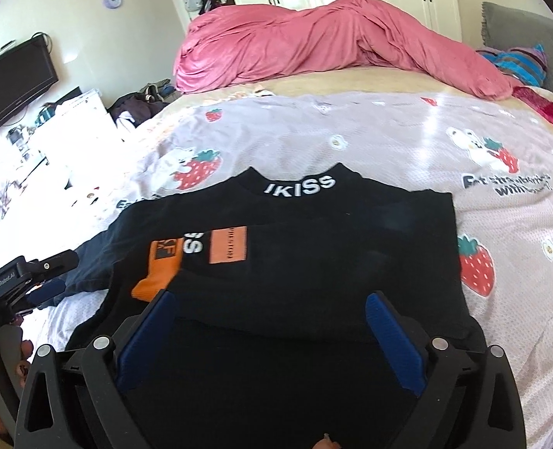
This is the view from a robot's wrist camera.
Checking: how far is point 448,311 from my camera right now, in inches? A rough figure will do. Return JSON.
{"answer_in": 6}
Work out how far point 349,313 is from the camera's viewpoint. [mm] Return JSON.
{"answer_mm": 179}
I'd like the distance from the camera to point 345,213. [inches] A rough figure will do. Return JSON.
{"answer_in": 10}
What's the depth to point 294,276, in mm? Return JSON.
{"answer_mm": 216}
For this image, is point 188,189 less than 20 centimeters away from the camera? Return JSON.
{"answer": false}
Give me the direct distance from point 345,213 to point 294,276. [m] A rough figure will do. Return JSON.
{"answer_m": 0.10}
